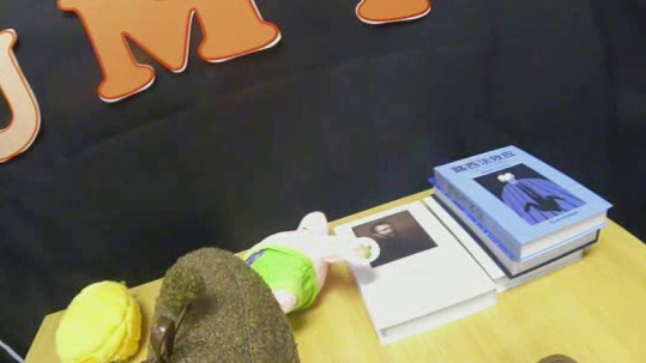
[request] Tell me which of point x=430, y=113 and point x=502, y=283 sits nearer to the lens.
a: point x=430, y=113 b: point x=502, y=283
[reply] b
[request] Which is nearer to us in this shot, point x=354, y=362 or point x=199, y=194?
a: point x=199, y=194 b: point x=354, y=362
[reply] b
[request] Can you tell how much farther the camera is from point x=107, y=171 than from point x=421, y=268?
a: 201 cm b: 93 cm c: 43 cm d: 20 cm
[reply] d
